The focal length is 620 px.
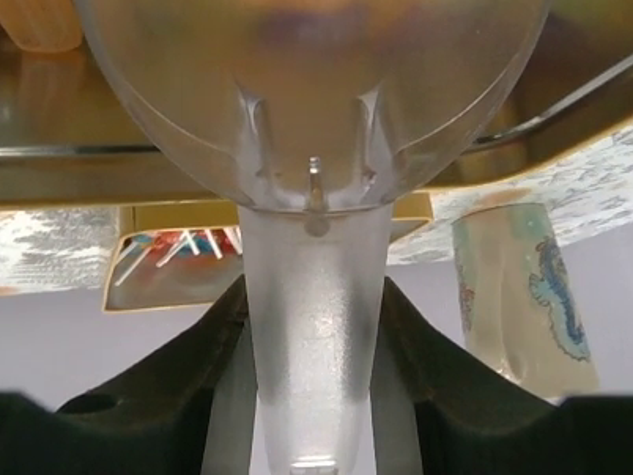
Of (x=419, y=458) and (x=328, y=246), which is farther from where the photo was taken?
(x=328, y=246)

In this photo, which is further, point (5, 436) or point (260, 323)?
point (260, 323)

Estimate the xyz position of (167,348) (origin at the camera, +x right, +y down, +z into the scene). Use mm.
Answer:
(-23, 17, 97)

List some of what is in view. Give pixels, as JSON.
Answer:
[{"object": "clear scoop", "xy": [314, 57]}]

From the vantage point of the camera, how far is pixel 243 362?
102 mm

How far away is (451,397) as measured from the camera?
0.076 m

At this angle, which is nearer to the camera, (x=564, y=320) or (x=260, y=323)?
(x=260, y=323)

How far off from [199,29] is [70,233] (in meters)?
0.318

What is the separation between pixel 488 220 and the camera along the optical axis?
0.459m

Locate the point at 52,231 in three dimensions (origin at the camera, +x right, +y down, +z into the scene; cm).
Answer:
(-15.4, -0.3, 36.1)

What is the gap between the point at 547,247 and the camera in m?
0.454

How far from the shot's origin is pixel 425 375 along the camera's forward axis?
0.085 metres

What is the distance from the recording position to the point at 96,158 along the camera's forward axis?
135mm

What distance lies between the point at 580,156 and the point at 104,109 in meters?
0.302

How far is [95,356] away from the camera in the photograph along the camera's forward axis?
588mm

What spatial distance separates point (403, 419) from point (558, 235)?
59.7cm

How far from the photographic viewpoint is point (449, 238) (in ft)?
1.836

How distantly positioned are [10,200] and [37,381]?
19.91 inches
